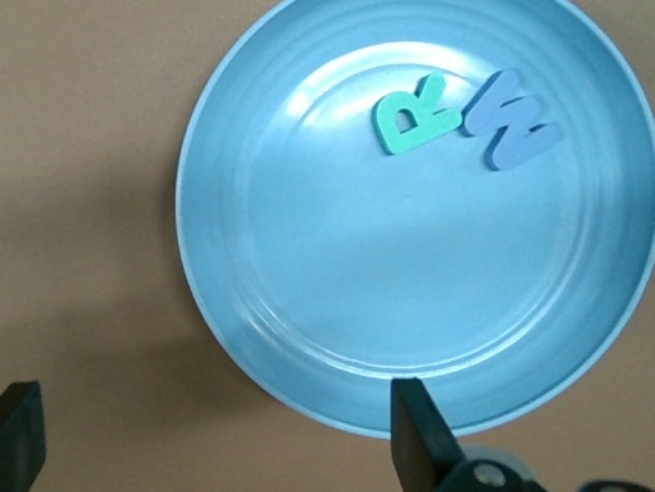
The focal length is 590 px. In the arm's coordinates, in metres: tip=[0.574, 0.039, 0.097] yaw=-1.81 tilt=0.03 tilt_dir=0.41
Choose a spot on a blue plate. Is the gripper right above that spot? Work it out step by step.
Blue plate: pixel (422, 185)
Spot straight below the gripper: (232, 296)
Offset right in the image ≈ 0.082 m
Offset up in the image ≈ 0.046 m
Image right, in the arm's axes = (cos(yaw), sin(yaw)) = (cos(-1.81), sin(-1.81)) = (-0.237, -0.972)
Image up, in the arm's axes = (-sin(yaw), cos(yaw)) = (0.972, -0.237)
Move = offset right * image right + offset up * image up = 0.082 * (-0.237, -0.972) + 0.046 * (0.972, -0.237) = (0.025, -0.091) m
Goal = tip + move = (0.574, 0.039) + (0.025, -0.091) = (0.599, -0.052) m
Length of the move = sqrt(0.025^2 + (-0.091)^2) = 0.094 m
Lined up (within 0.02 m)? 0.094 >= 0.02, so no
